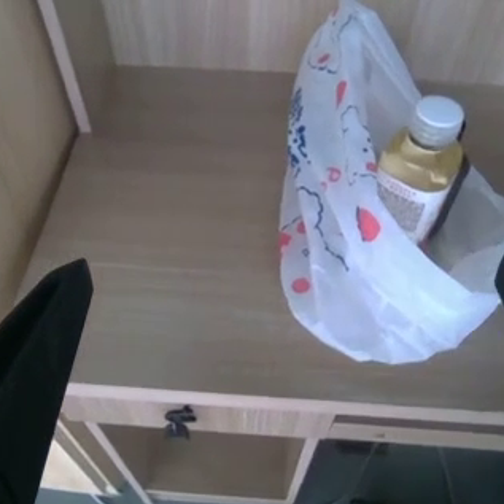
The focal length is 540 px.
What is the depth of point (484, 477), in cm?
113.4
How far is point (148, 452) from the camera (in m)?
1.001
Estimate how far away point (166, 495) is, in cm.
102.3
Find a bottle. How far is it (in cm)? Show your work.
Pixel: (422, 158)
Edge pixels: (385, 149), (453, 180)
Apparent size = √((453 - 385)² + (180 - 149)²) = 75 px
Physical size ≈ 6.1 cm
Distance from the camera = focal length · physical size / apparent size = 540 · 6.1 / 75 = 43.9 cm
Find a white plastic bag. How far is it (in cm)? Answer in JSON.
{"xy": [390, 307], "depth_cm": 43.0}
